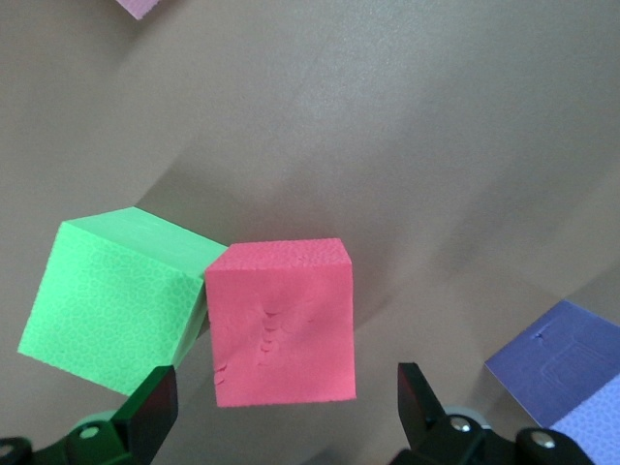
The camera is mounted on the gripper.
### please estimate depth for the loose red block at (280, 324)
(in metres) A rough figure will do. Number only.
0.16

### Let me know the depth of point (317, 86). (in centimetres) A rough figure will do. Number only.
20

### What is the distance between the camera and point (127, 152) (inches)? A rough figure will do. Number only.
8

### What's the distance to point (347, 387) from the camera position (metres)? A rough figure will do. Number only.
0.16

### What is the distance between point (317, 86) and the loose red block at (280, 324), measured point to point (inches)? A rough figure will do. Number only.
5

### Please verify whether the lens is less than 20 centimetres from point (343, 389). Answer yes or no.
Yes.

